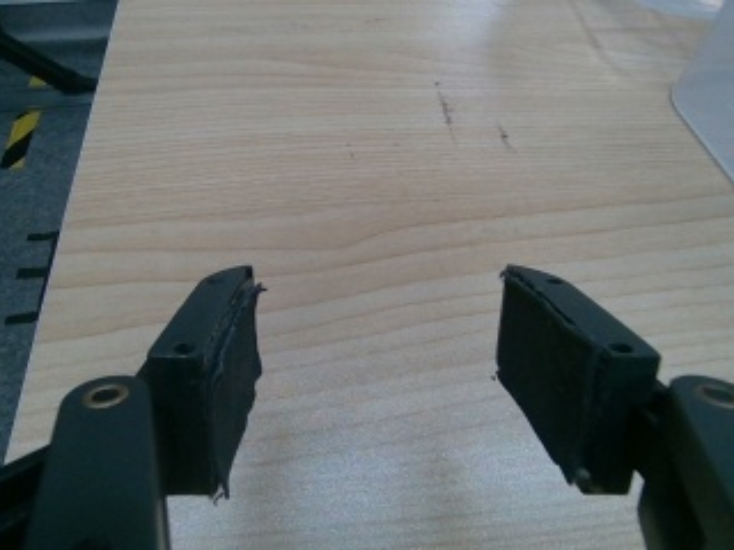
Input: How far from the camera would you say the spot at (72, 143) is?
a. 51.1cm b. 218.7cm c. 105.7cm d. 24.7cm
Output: c
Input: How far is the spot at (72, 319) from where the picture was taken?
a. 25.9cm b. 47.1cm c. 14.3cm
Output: c
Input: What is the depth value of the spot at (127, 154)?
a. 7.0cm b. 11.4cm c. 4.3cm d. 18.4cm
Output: d
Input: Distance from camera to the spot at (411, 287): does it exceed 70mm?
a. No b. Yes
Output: b
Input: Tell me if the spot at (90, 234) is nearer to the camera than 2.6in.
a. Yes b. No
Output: b
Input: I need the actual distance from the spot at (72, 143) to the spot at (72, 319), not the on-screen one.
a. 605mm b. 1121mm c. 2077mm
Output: b
